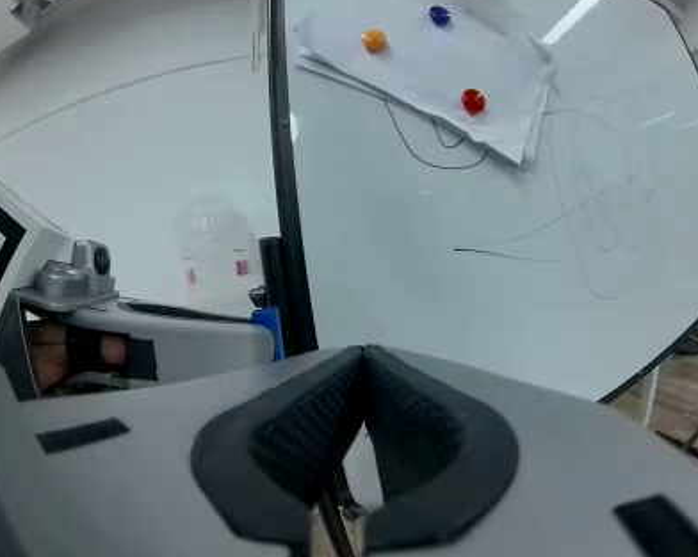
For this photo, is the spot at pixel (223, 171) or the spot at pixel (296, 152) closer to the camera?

It's the spot at pixel (296, 152).

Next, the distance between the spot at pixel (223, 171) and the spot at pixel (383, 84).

About 1122 millimetres, straight-line.

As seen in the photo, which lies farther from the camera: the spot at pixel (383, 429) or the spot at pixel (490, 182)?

The spot at pixel (490, 182) is the farther one.

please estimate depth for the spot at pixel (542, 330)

It's 287 millimetres away.

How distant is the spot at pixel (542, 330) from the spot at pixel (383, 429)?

Close to 286 millimetres.

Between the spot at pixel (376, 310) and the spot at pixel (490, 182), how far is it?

Roughly 187 millimetres in a straight line.

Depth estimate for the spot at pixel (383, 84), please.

236 millimetres.

